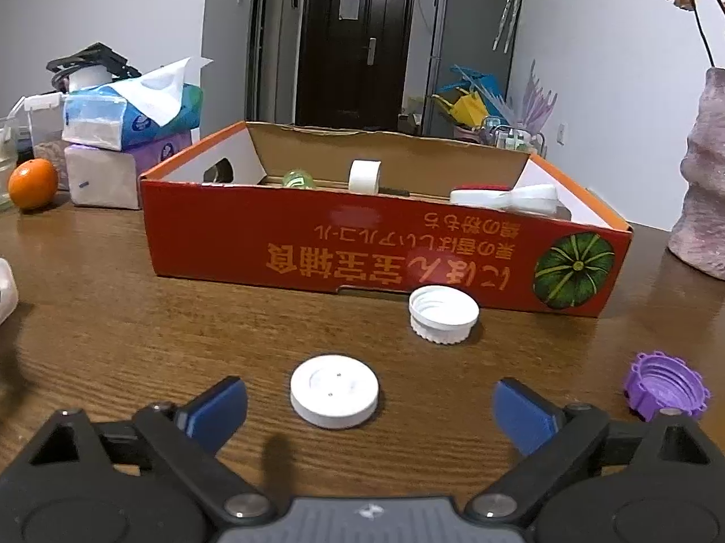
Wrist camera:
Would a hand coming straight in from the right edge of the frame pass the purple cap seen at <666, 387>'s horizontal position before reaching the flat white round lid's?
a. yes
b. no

a

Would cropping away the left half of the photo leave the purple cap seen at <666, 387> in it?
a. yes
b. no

a

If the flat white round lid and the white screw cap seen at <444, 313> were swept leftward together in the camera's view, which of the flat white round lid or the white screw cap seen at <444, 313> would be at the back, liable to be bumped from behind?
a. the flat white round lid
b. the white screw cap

b

